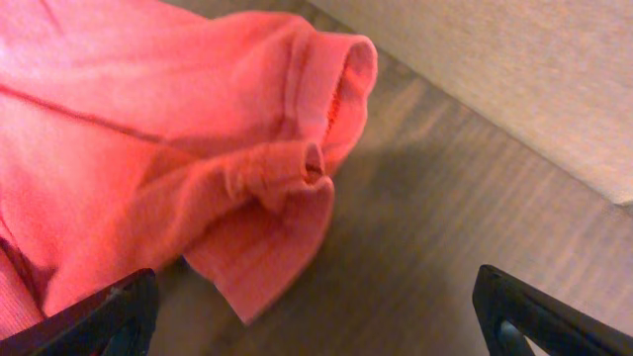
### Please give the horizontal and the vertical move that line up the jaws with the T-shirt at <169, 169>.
0.057 metres to the left, 0.021 metres up

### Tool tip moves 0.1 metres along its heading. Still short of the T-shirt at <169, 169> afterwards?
nope

